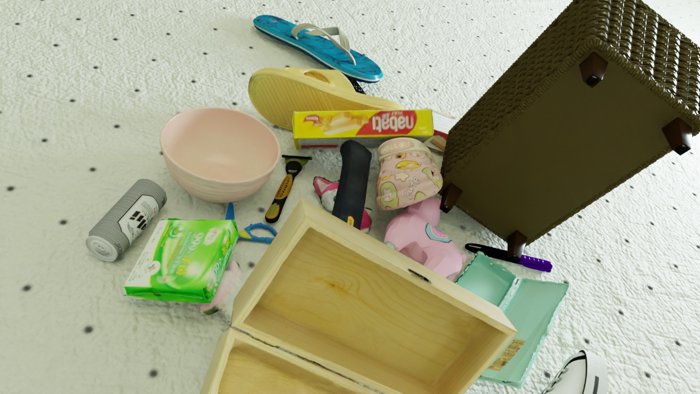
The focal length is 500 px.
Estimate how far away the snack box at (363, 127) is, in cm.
74.7
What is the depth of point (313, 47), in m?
0.941
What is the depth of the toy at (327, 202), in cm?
70.3
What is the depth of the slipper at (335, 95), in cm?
81.1
